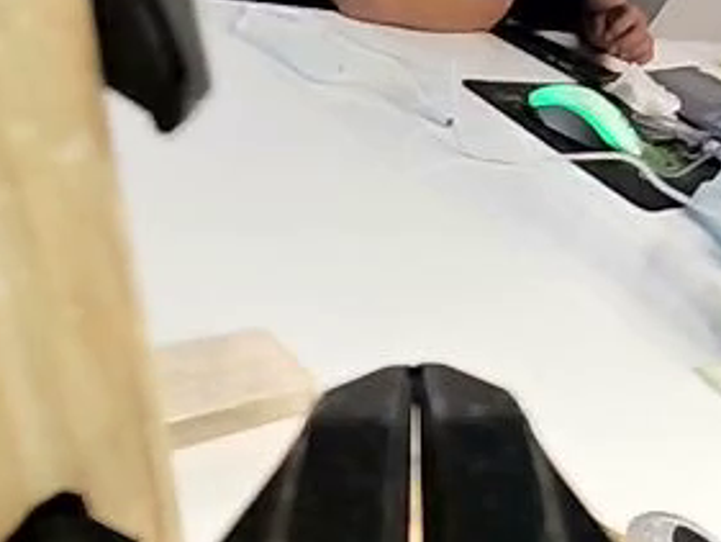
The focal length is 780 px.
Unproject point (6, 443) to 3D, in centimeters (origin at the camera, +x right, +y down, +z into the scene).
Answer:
(-3.7, 1.8, 8.1)

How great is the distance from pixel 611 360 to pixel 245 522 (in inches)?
11.54

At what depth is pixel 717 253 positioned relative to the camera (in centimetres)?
46.4

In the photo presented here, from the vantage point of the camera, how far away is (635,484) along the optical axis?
27.3 centimetres

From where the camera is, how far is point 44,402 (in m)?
0.085

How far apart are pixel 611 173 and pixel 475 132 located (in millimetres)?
98

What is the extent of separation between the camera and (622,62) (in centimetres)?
83.1

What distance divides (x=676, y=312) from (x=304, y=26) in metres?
0.312

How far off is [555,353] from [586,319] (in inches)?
1.58

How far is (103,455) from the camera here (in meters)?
0.094

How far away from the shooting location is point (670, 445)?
299 millimetres

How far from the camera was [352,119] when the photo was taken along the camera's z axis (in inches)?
17.68

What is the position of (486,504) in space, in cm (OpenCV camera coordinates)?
(1.1, 2.0, 6.5)

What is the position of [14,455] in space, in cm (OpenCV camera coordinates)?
(-3.7, 2.0, 8.2)

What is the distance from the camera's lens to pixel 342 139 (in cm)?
42.4

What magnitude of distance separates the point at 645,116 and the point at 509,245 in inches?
14.13

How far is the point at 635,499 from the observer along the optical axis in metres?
0.266

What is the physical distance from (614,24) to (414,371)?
838mm
